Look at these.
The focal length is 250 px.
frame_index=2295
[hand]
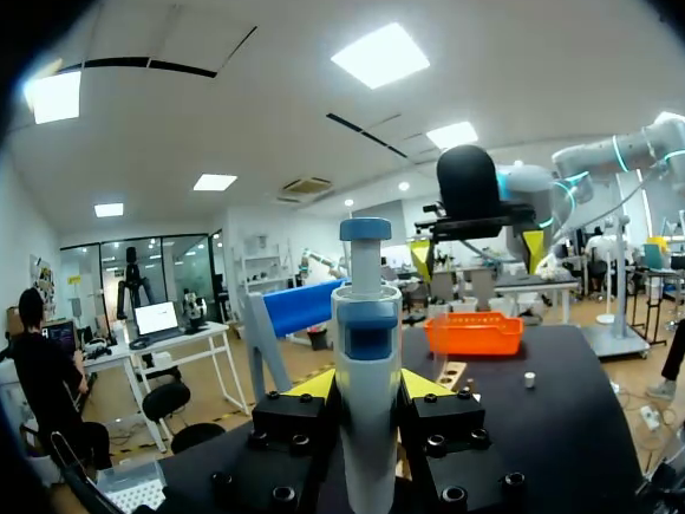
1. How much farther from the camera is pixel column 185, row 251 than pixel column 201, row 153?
8.3 ft
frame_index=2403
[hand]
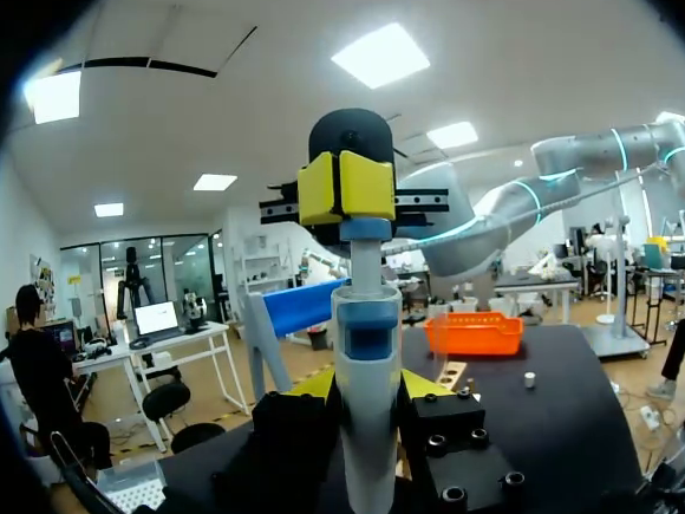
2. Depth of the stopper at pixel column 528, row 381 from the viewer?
1.2 ft
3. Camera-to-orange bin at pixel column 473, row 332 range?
1.9 ft
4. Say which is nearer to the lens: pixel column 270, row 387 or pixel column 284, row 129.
pixel column 270, row 387
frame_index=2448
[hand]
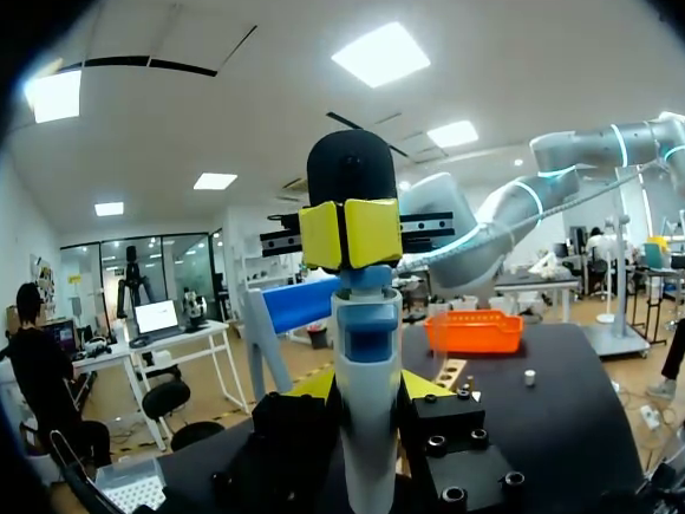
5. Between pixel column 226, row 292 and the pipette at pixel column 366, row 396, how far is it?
19.8 ft
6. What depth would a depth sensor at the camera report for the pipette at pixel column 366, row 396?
0.3 ft
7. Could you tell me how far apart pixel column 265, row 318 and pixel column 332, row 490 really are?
0.9 ft
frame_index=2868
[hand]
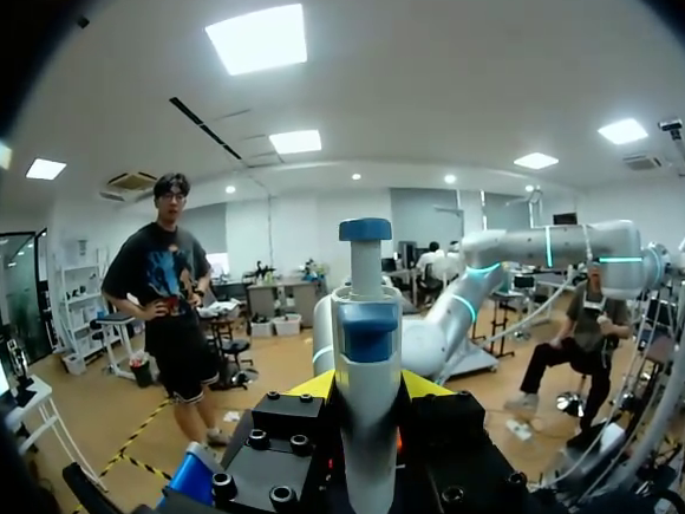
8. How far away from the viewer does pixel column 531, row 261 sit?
1.6 ft
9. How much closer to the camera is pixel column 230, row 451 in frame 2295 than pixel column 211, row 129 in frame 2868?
6.0 ft
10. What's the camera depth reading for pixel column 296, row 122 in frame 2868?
7.8 ft
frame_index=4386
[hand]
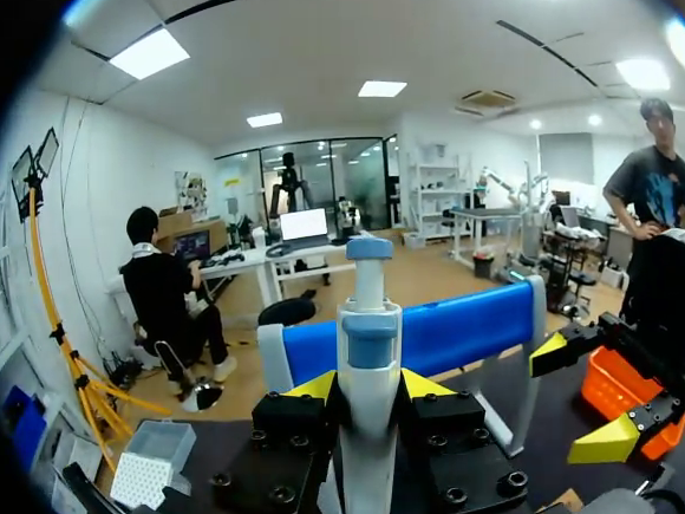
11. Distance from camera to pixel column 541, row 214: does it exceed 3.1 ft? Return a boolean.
true
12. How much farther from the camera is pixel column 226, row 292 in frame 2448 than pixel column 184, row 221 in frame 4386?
7.8 ft
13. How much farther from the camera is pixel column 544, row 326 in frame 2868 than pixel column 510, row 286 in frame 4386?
8.3 ft
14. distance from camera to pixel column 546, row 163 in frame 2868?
9.7 ft
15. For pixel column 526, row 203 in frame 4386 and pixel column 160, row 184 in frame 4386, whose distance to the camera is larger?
pixel column 160, row 184 in frame 4386
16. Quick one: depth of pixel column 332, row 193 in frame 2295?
16.5 ft
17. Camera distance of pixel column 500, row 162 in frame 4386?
14.3 ft
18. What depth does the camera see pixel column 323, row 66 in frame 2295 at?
5.3 ft
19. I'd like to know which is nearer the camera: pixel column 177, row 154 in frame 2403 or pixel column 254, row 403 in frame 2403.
pixel column 254, row 403 in frame 2403
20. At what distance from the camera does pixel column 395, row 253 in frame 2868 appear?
18.0 ft
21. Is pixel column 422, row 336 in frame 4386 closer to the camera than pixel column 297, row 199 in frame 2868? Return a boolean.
true
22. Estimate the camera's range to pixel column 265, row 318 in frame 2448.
1.1 ft
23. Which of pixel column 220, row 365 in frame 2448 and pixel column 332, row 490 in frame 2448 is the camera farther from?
pixel column 220, row 365 in frame 2448
